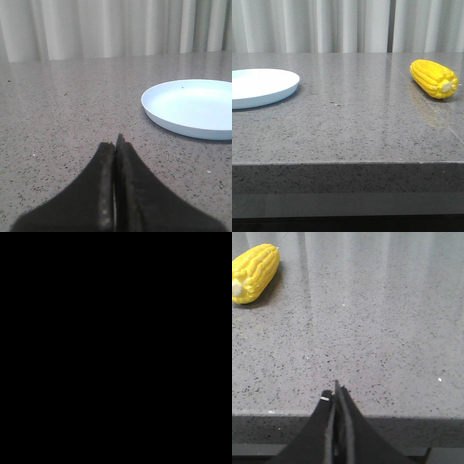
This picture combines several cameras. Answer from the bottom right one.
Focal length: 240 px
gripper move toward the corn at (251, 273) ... 98 millimeters left; 48 millimeters up; 190 millimeters forward.
